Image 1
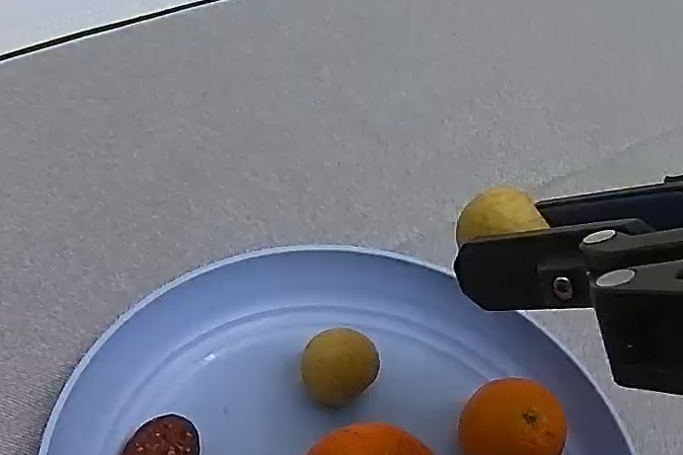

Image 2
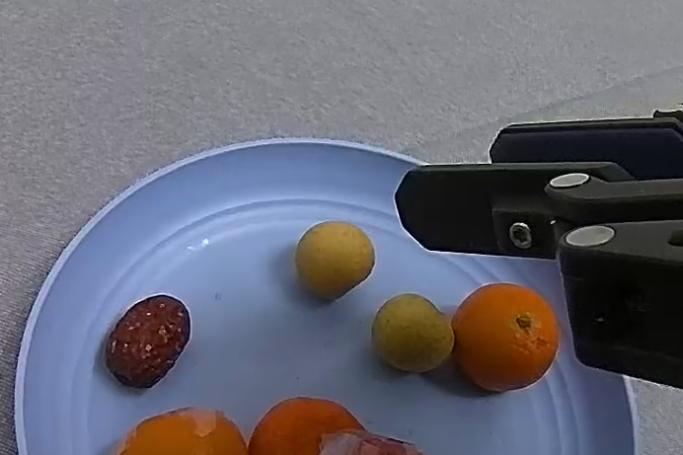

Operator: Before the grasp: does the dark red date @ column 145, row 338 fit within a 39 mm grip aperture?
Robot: yes
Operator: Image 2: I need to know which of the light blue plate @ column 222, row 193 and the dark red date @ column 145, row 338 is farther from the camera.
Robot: the light blue plate
